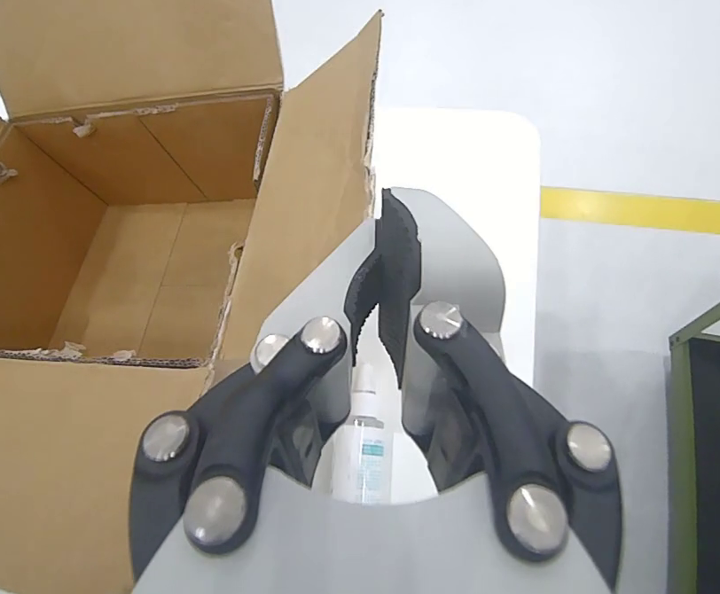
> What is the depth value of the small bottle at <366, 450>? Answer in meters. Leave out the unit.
0.364
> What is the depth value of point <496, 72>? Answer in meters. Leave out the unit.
1.286
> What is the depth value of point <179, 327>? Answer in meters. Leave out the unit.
0.472
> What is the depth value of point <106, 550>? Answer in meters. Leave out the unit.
0.221
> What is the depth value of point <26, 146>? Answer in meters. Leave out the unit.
0.431
